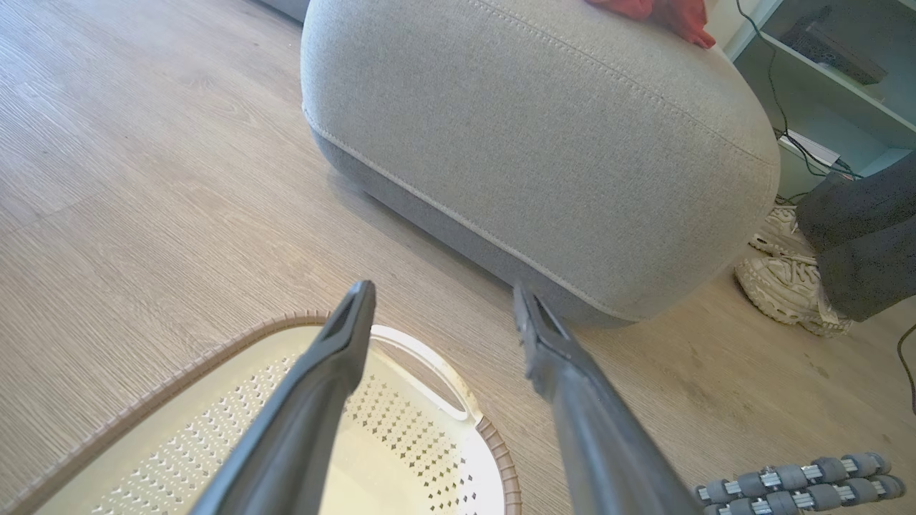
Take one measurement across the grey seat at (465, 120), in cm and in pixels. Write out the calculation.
Real size ≈ 55.4 cm
Opposite edges: (300, 63), (762, 224)
Size in the image = √((762 − 300)² + (224 − 63)²) = 489 px
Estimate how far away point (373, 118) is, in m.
0.424
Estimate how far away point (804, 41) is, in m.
1.070
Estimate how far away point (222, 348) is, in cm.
22.8
